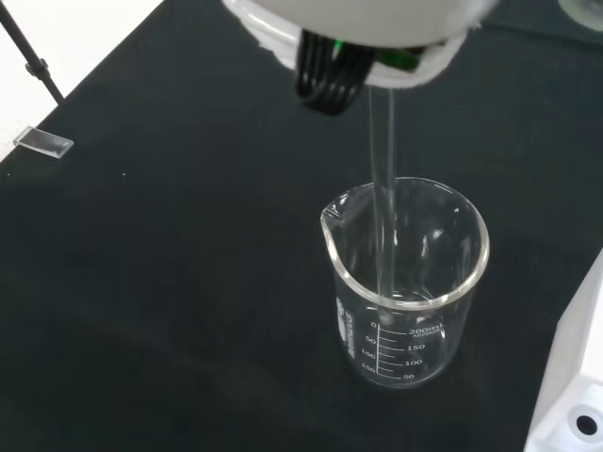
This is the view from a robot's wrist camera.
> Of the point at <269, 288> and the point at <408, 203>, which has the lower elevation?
the point at <269, 288>
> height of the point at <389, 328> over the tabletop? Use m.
0.072 m
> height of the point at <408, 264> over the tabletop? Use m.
0.043 m
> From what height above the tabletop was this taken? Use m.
0.299 m
